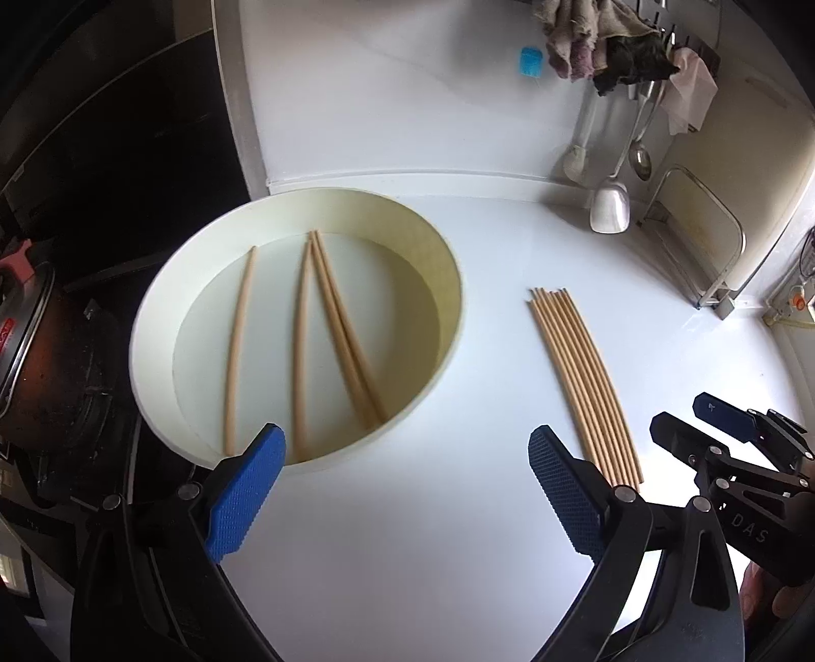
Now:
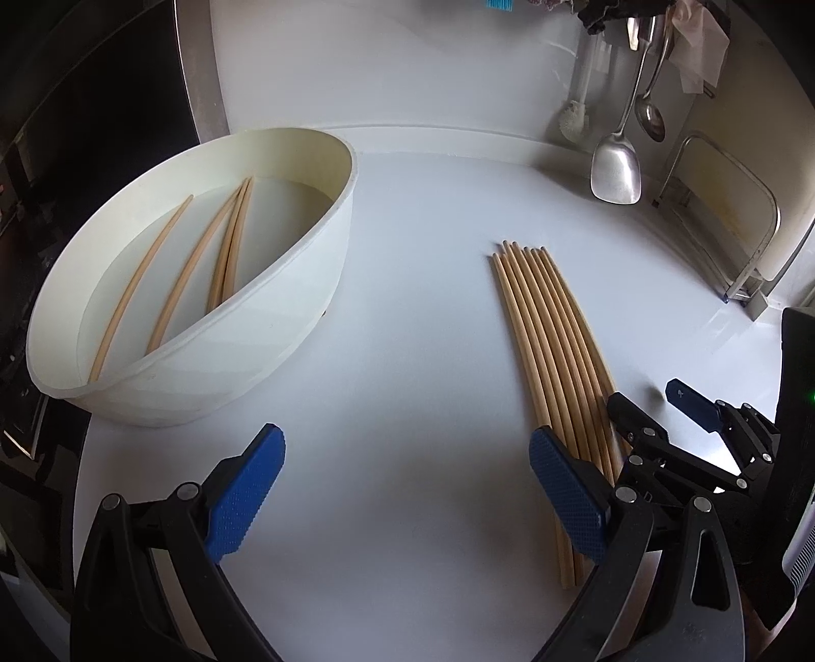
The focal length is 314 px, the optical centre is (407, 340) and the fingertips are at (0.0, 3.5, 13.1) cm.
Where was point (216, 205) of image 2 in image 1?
[292, 259]
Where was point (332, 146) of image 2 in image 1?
[401, 211]
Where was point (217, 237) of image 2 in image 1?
[312, 287]
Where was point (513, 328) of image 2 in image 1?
[554, 363]
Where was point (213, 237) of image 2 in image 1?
[309, 287]
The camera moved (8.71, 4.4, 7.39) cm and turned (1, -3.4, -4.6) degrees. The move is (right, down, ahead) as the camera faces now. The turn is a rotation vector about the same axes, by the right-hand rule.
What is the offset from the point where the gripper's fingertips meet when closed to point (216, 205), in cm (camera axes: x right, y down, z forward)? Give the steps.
Match in image 1: (292, 259)
Lens distortion: too large to triangulate
Depth ≈ 24.0 cm
Right of the camera ≈ -18.4 cm
Down from the camera ≈ -12.9 cm
From the fingertips = (right, down, depth) - fingertips = (-18.4, -12.9, 24.0) - (0.0, 3.5, 13.1) = (-18.4, -16.4, 10.9) cm
Between the fingers? no
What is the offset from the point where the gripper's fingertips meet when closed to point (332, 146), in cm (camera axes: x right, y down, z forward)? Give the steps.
Match in image 1: (401, 211)
Lens distortion: too large to triangulate
Depth ≈ 20.3 cm
Right of the camera ≈ -5.8 cm
Down from the camera ≈ -14.9 cm
From the fingertips = (right, down, depth) - fingertips = (-5.8, -14.9, 20.3) - (0.0, 3.5, 13.1) = (-5.8, -18.4, 7.2) cm
Between the fingers? no
